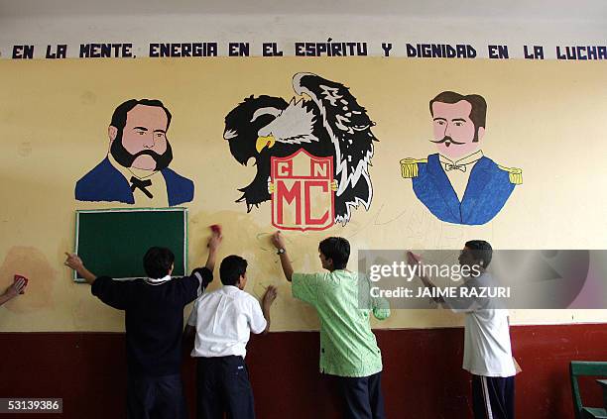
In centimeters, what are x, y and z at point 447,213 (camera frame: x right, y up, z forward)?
(102, -3, 302)

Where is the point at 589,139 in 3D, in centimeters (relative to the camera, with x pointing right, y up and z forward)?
(210, 52, 314)

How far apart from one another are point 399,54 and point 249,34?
1.11m

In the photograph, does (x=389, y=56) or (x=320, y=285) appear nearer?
(x=320, y=285)

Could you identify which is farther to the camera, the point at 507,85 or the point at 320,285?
the point at 507,85

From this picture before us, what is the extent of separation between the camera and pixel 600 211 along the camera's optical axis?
10.2ft

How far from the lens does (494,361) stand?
255 cm

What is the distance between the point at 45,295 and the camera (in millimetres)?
2861

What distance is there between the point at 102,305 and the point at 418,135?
2473 millimetres

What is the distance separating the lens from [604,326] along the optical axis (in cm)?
299

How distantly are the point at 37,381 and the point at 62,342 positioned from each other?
0.31 meters

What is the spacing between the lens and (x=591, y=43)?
10.7 ft

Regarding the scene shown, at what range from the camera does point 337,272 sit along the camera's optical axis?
8.38ft

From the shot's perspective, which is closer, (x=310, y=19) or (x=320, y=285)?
(x=320, y=285)

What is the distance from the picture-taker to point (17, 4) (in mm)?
2986

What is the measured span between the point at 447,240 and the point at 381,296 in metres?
0.61

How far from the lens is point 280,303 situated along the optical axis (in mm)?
2887

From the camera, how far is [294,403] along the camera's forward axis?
283 centimetres

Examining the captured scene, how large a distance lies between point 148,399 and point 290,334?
3.09 feet

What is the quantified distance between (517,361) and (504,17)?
8.22 feet

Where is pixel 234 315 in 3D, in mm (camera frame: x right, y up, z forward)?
(-389, -599, 2418)
